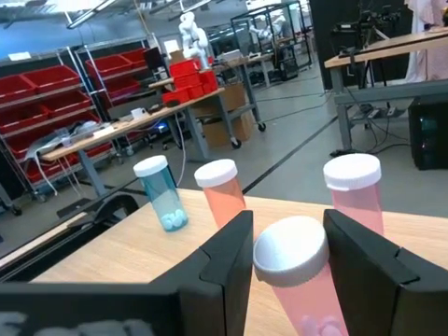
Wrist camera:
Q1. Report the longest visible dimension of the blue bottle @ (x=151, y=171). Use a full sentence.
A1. Taking its longest dimension, the blue bottle @ (x=151, y=171) measures about 6.4 cm.

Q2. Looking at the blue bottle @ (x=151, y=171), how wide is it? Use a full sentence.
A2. Measured across, the blue bottle @ (x=151, y=171) comes to 2.4 cm.

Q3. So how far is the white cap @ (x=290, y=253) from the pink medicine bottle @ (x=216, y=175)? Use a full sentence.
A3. The distance from the white cap @ (x=290, y=253) to the pink medicine bottle @ (x=216, y=175) is 9.8 cm.

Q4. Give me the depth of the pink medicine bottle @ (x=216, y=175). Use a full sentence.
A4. Relative to the camera, the pink medicine bottle @ (x=216, y=175) sits at a depth of 18.6 cm.

